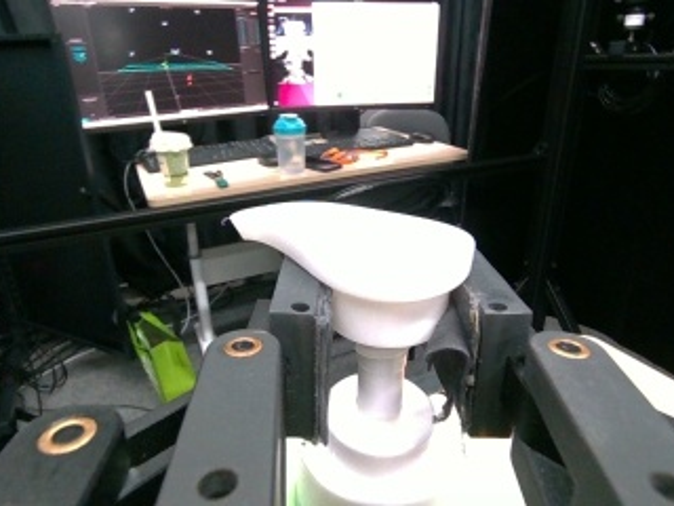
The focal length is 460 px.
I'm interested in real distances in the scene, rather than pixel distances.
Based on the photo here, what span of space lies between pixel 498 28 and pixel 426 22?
1.512 ft

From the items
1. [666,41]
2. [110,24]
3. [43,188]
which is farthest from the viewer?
[43,188]

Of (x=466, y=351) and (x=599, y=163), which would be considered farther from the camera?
(x=599, y=163)

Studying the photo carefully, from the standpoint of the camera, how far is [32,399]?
1.59 m

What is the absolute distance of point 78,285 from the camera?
5.178 ft

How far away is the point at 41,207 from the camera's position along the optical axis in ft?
4.95

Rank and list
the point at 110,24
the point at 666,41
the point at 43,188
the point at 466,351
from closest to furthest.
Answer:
the point at 466,351 < the point at 666,41 < the point at 110,24 < the point at 43,188

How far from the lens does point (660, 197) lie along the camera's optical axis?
1.24m

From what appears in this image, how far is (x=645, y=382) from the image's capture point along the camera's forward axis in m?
0.63

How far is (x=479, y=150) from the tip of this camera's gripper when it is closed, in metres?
1.34

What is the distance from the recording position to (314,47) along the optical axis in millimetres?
1579

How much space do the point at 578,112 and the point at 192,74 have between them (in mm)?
1215

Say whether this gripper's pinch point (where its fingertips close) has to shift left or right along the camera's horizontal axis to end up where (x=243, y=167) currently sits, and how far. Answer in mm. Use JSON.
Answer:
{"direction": "left", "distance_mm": 297}

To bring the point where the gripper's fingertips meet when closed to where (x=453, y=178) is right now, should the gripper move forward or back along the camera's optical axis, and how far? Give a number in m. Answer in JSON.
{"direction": "forward", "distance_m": 1.193}

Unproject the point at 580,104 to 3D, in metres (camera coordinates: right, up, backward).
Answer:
(0.730, 0.445, -1.359)

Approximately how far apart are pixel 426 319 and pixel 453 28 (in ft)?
8.21

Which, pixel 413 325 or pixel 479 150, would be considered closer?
pixel 413 325

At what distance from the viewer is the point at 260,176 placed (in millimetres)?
1318

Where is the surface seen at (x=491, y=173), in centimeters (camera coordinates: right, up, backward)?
(46.2, 23.6, -136.1)

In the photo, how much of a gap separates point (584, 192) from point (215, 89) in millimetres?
1256

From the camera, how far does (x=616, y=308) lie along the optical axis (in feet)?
4.72

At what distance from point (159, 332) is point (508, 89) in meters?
1.28

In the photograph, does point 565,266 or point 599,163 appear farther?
point 565,266

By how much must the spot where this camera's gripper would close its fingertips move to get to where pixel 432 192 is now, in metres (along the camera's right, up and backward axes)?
(0.273, 0.184, -1.234)

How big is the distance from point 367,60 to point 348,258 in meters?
1.70

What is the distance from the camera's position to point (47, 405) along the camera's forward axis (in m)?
1.58

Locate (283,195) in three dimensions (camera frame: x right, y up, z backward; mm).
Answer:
(-133, 144, -1144)
